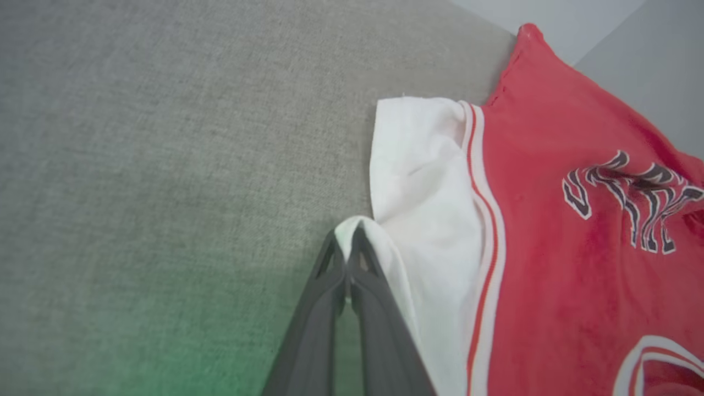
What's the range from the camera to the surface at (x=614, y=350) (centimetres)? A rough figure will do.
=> 13cm.
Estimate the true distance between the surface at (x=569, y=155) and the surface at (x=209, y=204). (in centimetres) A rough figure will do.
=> Roughly 20cm in a straight line.
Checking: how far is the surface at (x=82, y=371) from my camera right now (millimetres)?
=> Its depth is about 74mm.
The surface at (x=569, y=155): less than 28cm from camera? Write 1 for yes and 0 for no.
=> 1
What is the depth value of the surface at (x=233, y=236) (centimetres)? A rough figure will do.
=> Roughly 10cm from the viewpoint.
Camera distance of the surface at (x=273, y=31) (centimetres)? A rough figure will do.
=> 15cm or so.
